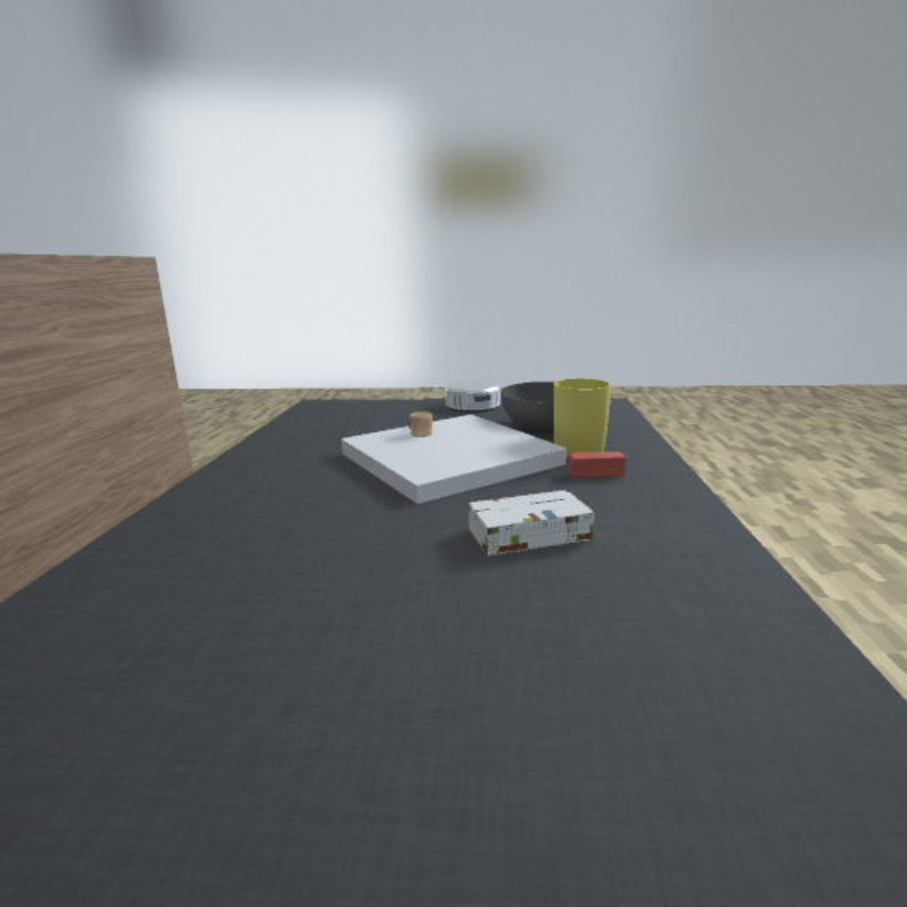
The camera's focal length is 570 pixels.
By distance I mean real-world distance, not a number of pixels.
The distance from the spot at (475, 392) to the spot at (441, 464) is 28.6 cm.
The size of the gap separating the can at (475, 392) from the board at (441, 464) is 8.1 cm.
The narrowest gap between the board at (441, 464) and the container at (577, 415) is 1.4 cm.
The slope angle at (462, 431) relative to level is 0 degrees.
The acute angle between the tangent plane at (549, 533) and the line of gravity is 0 degrees.
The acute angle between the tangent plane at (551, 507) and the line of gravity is 90 degrees.
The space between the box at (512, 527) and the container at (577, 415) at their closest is 15.7 cm.
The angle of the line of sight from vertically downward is 72 degrees.
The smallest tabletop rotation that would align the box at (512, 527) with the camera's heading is 75 degrees.
